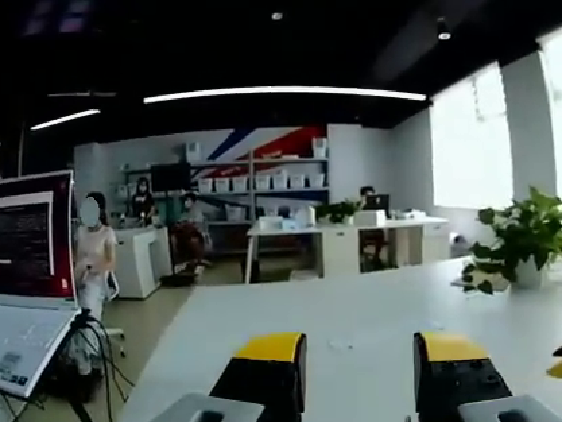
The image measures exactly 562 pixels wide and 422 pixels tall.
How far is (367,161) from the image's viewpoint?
4768 millimetres

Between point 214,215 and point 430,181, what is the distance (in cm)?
349.7

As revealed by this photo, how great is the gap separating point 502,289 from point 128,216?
16.925 ft

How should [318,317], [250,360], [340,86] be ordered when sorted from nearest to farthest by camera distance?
[250,360]
[318,317]
[340,86]

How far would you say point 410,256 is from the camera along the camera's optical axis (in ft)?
10.71

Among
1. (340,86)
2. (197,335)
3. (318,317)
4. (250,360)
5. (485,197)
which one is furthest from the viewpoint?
(340,86)

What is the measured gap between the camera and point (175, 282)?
3770mm

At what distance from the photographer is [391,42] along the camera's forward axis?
2.90m

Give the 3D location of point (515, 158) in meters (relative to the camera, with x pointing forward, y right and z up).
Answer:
(2.242, 2.460, 0.581)

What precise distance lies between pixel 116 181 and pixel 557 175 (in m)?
6.28

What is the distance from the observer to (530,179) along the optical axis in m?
2.04

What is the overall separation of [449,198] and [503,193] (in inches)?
40.74

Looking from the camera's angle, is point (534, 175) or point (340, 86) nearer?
point (534, 175)

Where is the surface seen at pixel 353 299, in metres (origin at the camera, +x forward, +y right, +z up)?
(0.909, 0.237, -0.303)

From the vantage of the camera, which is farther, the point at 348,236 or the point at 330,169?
the point at 330,169

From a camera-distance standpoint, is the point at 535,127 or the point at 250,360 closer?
the point at 250,360

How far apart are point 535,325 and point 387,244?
3.19 m

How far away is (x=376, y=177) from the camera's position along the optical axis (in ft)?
15.70

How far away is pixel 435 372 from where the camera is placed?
2.63 inches

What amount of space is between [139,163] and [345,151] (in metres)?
3.70

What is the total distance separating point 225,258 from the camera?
15.335 ft

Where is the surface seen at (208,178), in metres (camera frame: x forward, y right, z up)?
(4.592, -1.220, 0.517)

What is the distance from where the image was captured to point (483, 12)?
1876 mm
